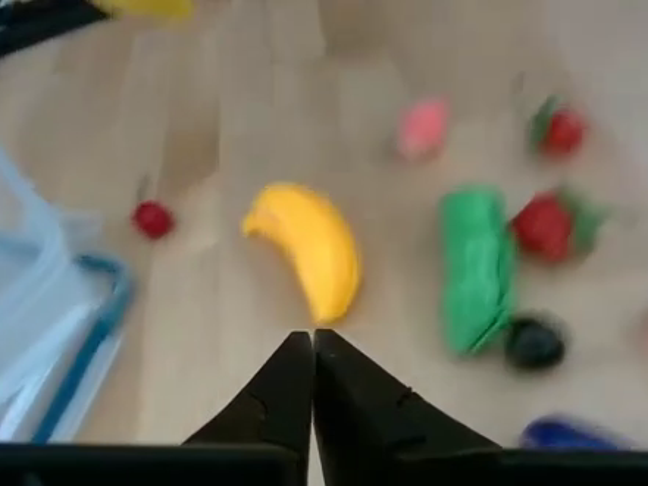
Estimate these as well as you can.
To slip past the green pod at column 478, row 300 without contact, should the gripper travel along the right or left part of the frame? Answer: Left
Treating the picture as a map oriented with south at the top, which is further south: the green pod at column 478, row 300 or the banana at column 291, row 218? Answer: The banana
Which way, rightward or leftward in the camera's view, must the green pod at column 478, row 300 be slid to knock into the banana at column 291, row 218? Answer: Leftward
